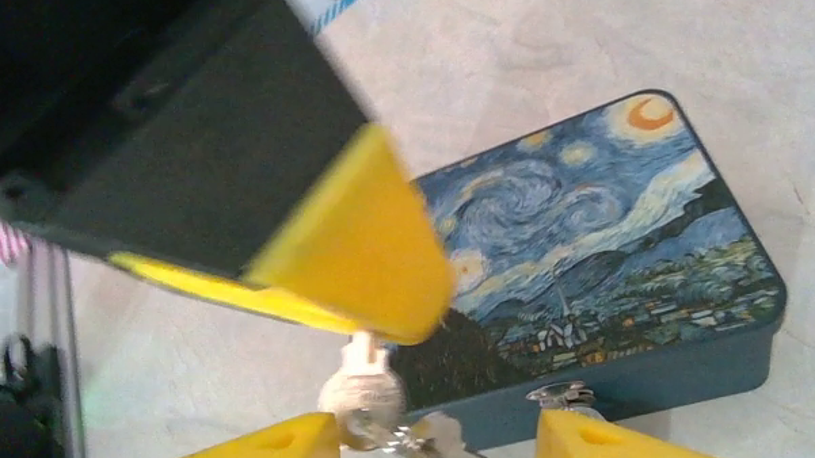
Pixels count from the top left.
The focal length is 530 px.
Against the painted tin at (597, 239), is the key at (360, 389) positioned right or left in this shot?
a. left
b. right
a
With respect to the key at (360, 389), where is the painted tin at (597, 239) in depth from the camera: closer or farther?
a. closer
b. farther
b
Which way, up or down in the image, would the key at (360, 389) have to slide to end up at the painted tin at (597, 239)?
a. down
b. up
b
